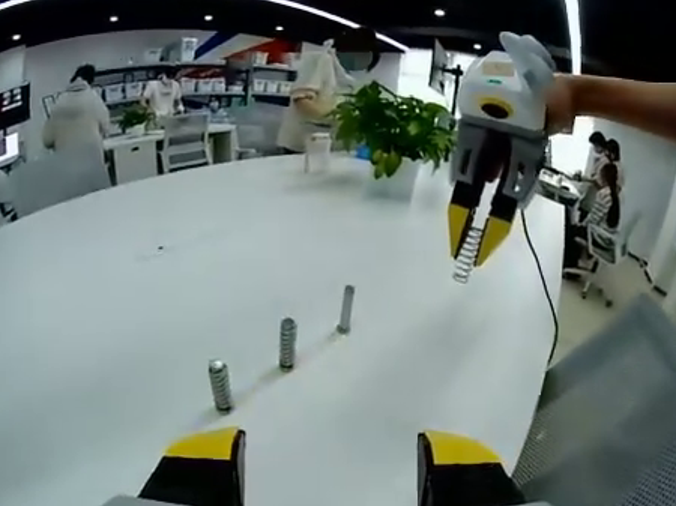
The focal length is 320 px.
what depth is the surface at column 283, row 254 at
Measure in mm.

Roughly 516 mm.

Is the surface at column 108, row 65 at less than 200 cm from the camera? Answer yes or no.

No.

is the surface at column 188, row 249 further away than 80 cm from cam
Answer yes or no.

No.

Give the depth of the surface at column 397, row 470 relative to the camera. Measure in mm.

Roughly 205 mm.

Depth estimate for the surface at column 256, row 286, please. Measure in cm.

Roughly 42.5 cm.

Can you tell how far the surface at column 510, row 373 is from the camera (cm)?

Roughly 31.5 cm.

